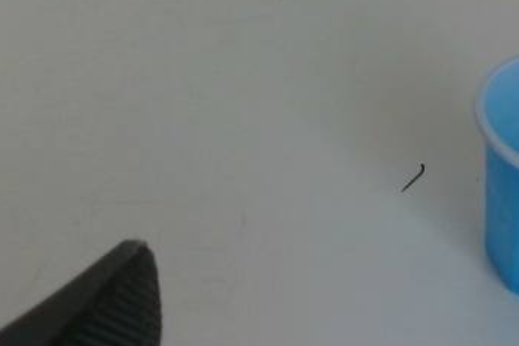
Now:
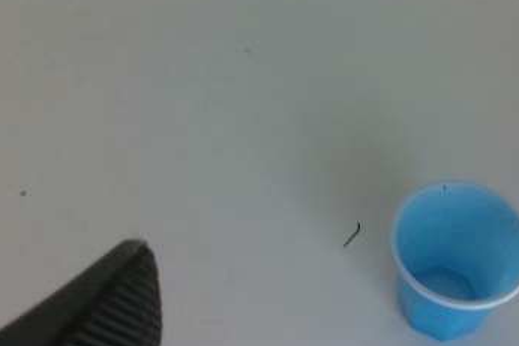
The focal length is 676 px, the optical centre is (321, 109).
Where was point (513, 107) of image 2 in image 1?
out of view
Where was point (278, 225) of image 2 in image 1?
[312, 165]
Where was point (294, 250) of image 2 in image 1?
[334, 194]
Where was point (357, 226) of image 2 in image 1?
[420, 167]
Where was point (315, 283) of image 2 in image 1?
[364, 233]
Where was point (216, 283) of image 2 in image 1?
[226, 232]
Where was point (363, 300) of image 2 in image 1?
[434, 253]
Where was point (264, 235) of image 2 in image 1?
[294, 177]
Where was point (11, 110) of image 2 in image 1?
out of view
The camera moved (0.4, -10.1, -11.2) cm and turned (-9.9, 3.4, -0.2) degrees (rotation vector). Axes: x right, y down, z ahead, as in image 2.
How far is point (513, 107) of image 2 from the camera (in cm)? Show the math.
Match in image 1: out of view, so can't triangulate
Depth by eye ≈ 48.6 cm
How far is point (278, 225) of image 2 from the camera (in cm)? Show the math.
Match in image 1: (312, 165)
Lens distortion: small
Corrected for the turn = (312, 165) rotated by (9.9, -3.4, 0.2) degrees = (272, 48)
Parallax in y = 48 - 225 = -177 px
Pixels from centre = 48 - 109 = -61 px
Depth = (focal length × move down - pixels from centre × move ahead) / parallax = (676 × (-10.1) - (-61) × (-11.2)) / (-177) = (-6827.6 - 683.2) / (-177) = -7510.8 / (-177) = 42.4 cm
